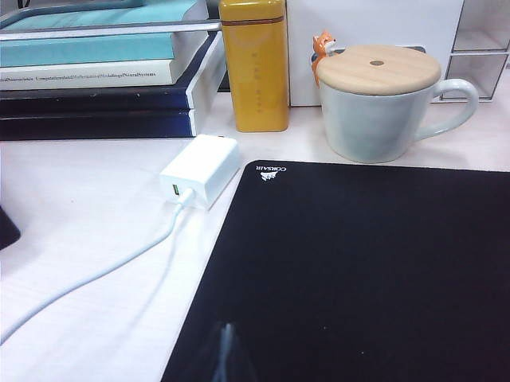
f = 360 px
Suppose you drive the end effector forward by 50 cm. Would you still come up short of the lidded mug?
no
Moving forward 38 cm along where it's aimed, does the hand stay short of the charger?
no
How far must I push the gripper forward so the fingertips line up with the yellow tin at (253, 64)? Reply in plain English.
Close to 30.8 cm.
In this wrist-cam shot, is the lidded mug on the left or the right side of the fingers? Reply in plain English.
Easy: right.
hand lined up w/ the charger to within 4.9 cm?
no
